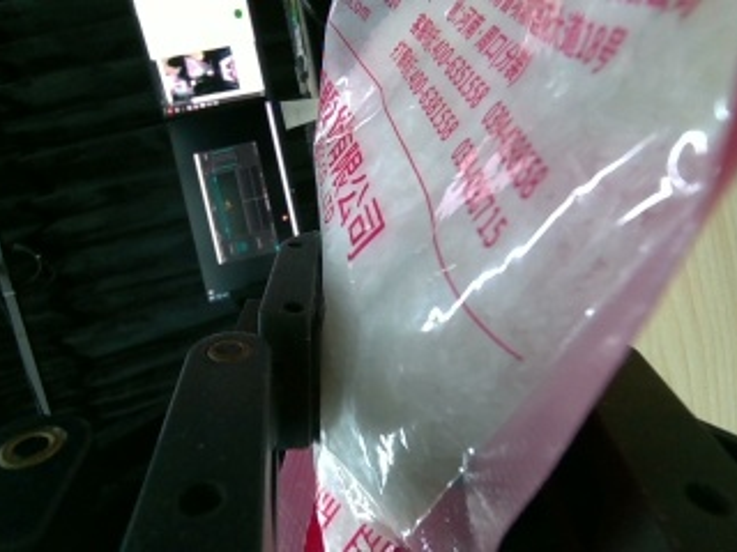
How far does the camera sit from the spot at (199,323)? Roughly is fine.
around 3.0 m
Give an estimate of the distance between the spot at (210,182) and the spot at (238,242). Roughly is fine.
around 0.3 m
Checking: how far is the spot at (210,182) from my camera right now? Roughly is fine.
around 2.1 m
Please tell me the depth of the spot at (169,343) as seen from the camera. Roughly is fine.
around 3.0 m
How far does the spot at (238,242) lie from the point of view of this shot? Roughly is fine.
around 2.1 m
